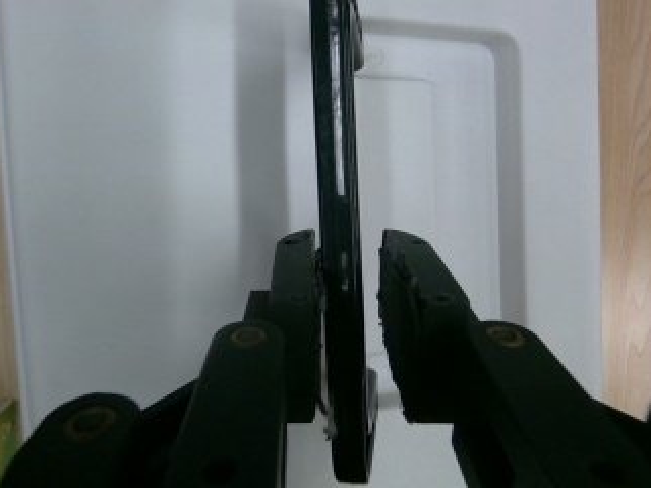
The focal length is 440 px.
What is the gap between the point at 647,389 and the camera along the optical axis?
35.9 cm

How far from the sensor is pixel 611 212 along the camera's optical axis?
340 mm

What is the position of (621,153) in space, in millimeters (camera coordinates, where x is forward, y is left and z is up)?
(341, -226, 69)

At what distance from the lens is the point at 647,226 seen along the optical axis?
13.86 inches

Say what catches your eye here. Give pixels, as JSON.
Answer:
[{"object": "thin black handle", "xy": [338, 184]}]

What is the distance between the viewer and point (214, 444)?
5.1 centimetres

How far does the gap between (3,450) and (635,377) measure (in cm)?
42.7

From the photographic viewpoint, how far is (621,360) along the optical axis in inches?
13.73

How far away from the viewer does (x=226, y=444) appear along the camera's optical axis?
5.1 cm

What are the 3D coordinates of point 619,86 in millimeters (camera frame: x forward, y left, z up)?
(338, -222, 119)

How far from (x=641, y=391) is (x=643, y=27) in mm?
285

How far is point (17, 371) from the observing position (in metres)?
0.226

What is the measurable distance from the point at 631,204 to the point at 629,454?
0.363m

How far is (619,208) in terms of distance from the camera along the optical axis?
1.124 ft

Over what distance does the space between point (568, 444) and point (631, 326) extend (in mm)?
369
